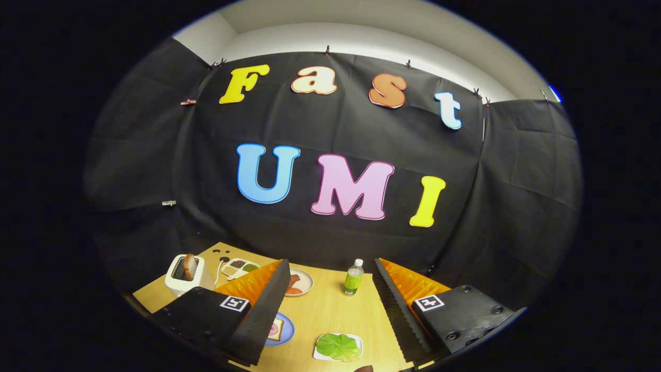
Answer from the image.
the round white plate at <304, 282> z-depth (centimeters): 63.1
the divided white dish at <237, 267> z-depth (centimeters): 63.0
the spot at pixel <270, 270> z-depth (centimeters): 11.6
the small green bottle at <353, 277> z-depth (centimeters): 54.3
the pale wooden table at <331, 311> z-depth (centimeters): 46.2
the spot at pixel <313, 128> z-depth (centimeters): 80.7
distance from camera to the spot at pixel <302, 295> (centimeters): 54.5
